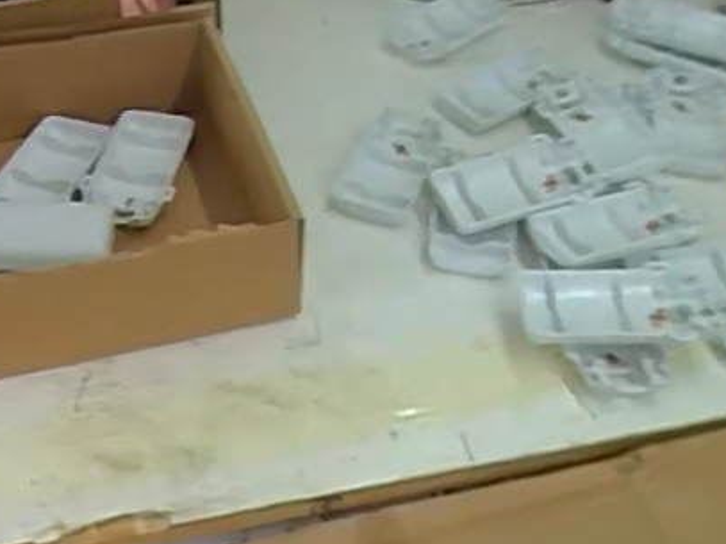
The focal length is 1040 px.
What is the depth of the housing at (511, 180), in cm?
60.1
